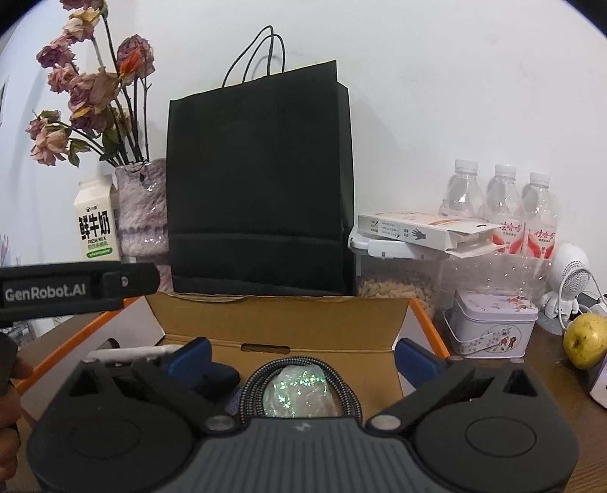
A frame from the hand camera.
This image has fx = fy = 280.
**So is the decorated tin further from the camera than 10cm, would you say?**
yes

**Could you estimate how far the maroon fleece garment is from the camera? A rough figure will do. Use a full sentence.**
I can't tell, because I don't see any maroon fleece garment.

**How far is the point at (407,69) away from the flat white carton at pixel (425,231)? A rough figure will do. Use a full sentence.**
Measured in 3D, the distance from the point at (407,69) to the flat white carton at pixel (425,231) is 26cm.

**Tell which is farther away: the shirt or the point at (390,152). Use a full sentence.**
I'd need a view that shows the shirt, and this one doesn't.

